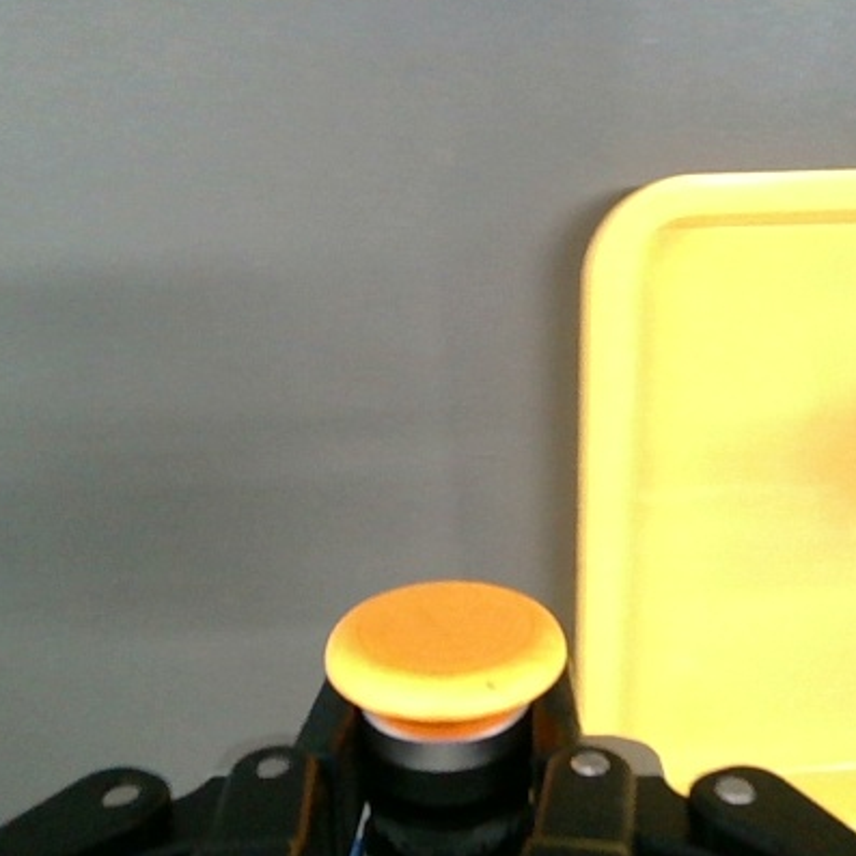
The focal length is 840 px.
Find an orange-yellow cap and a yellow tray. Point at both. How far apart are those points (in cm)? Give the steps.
Orange-yellow cap: at (443, 658), depth ≈ 13.1 cm
Yellow tray: at (772, 622), depth ≈ 40.1 cm
Difference across the image ≈ 15.6 cm
Depth difference = 40.1 - 13.1 = 27.0 cm
Straight-line distance = √(difference across the image² + depth difference²) = √(15.6² + 27.0²) = 31.2 cm
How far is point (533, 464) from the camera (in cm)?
36.3
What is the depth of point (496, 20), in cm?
29.7
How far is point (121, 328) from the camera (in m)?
0.330
